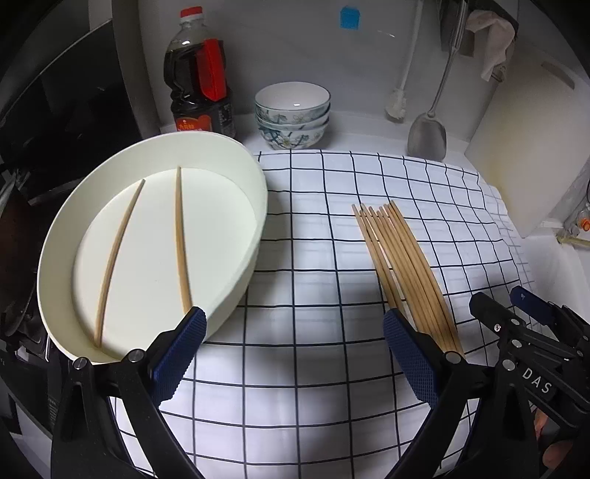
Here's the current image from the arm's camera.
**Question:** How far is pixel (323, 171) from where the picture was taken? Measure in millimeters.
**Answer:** 312 millimeters

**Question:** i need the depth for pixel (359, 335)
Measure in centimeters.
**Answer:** 20.1 centimeters

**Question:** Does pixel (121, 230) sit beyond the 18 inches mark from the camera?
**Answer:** No

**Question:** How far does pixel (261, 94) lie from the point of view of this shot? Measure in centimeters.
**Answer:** 29.4 centimeters

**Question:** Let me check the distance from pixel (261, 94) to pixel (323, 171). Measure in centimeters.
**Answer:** 16.1 centimeters

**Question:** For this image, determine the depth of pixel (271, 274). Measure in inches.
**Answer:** 9.1 inches

